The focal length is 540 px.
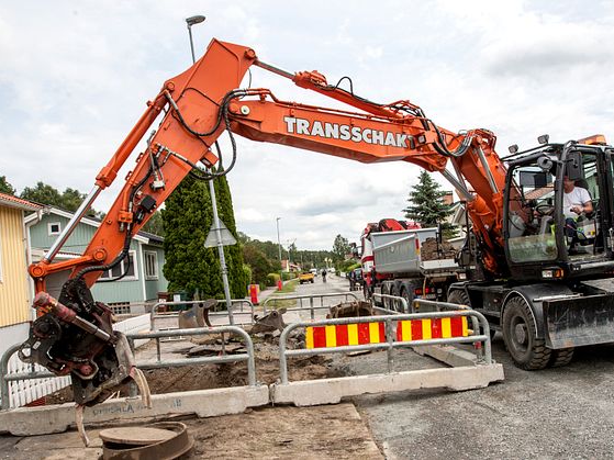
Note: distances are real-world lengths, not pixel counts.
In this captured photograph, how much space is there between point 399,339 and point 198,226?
19.2 m

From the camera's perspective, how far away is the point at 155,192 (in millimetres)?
6175

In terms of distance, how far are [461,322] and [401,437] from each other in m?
2.16

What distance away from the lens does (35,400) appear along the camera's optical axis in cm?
778

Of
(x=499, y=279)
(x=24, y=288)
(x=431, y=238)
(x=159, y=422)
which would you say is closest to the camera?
(x=159, y=422)

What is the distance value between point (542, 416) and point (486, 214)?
4048mm

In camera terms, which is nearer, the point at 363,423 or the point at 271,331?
the point at 363,423

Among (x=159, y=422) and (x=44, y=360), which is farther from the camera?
(x=159, y=422)

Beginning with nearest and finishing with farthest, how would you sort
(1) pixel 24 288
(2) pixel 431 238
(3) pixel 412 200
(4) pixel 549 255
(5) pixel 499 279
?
(4) pixel 549 255 < (5) pixel 499 279 < (1) pixel 24 288 < (2) pixel 431 238 < (3) pixel 412 200

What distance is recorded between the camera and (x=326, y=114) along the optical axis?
7.23 meters

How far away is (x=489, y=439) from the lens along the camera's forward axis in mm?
4787

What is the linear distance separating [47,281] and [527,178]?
664 centimetres

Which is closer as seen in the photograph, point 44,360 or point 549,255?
point 44,360

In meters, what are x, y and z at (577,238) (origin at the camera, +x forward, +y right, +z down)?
(7.30, 3.73, 0.12)

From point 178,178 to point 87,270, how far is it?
4.74 ft

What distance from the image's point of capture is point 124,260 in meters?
6.10

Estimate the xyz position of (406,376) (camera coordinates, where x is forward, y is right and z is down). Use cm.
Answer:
(632, 117, 171)

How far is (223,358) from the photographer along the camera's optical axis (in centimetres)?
609

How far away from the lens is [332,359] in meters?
9.74

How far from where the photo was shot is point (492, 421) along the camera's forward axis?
5284mm

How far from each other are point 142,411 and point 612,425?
15.5 feet

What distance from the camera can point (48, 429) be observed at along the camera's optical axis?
237 inches

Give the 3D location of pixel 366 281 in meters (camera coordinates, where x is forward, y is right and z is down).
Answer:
(22.72, 2.50, 2.17)
